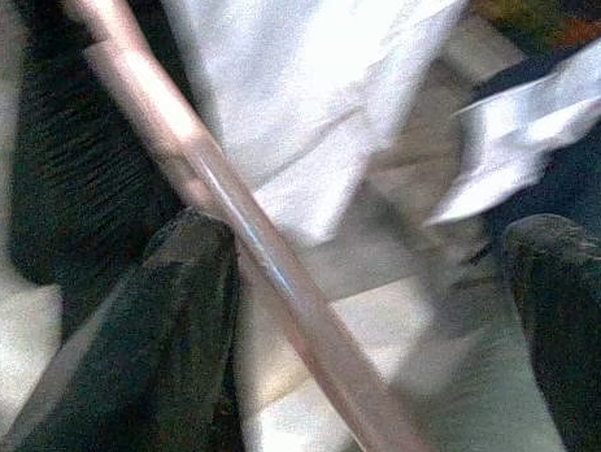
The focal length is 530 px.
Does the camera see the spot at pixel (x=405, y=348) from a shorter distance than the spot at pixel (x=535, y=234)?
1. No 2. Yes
1.
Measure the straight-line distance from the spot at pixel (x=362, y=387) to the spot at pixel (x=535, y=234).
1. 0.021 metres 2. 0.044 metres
2.
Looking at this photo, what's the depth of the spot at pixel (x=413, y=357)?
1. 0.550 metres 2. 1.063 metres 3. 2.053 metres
2.
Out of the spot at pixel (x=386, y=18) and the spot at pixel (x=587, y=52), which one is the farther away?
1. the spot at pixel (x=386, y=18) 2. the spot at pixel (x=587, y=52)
1.
